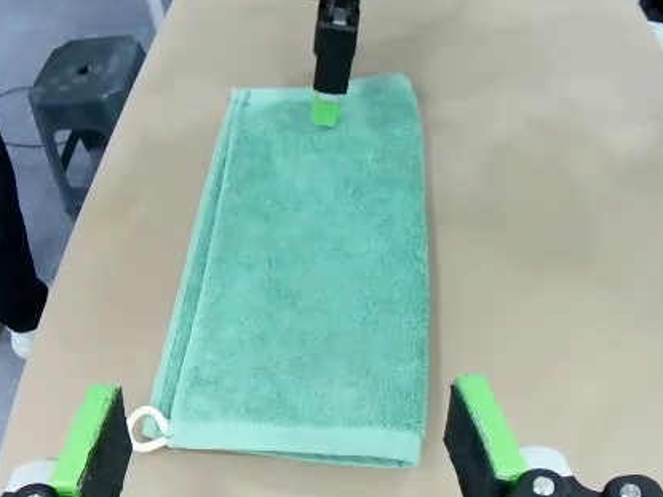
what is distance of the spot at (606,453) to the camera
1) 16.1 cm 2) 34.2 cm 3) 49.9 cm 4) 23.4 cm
2
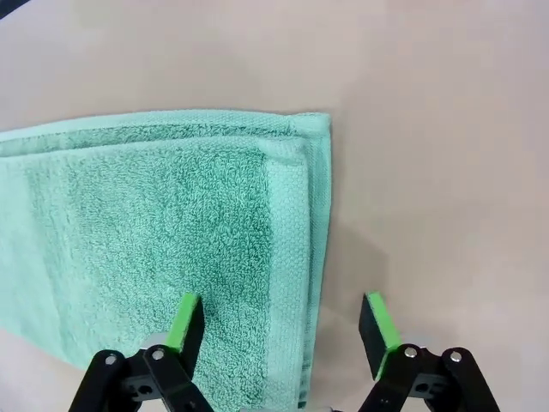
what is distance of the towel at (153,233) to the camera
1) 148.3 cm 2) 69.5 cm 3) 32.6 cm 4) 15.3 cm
4
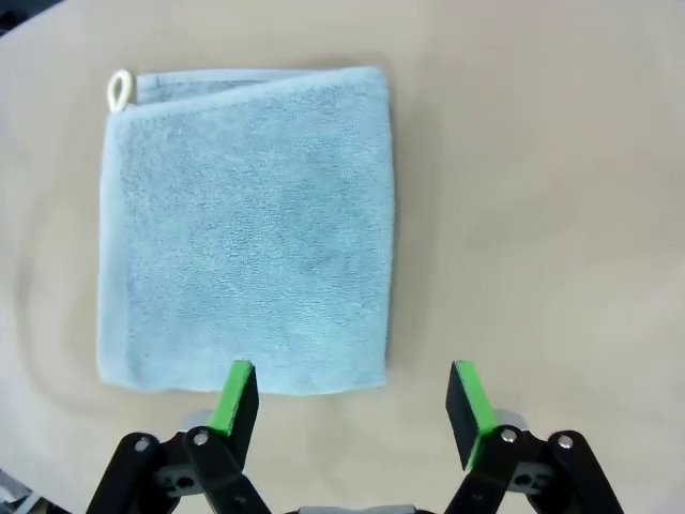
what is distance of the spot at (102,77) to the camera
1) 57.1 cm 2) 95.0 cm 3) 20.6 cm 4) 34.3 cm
3
